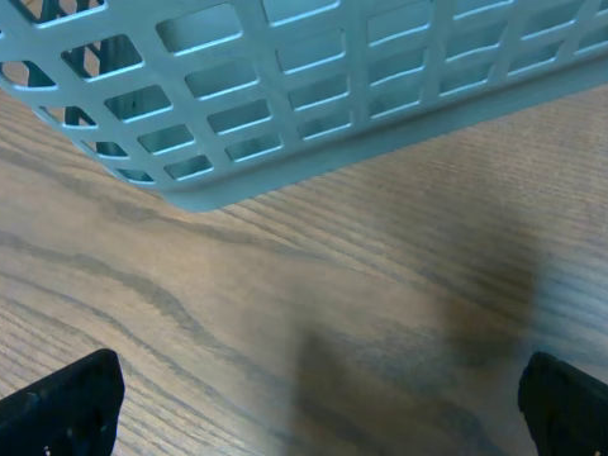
In this picture, how far from the camera is the basket at (x=223, y=96)? [mm] Answer in a sentence.
The distance between the camera and the basket at (x=223, y=96) comes out to 162 mm.
how much left or right till im lined up with the basket at (x=223, y=96)
[mm] Use a full sentence.
With respect to the gripper tips, the lateral displacement of the basket at (x=223, y=96) is 37 mm left.
What's the gripper-frame vertical offset between the gripper's line and the basket at (x=223, y=96)? [mm] Use a full sentence.
In the tool frame, the basket at (x=223, y=96)'s up/down displacement from the approach line is 48 mm up.
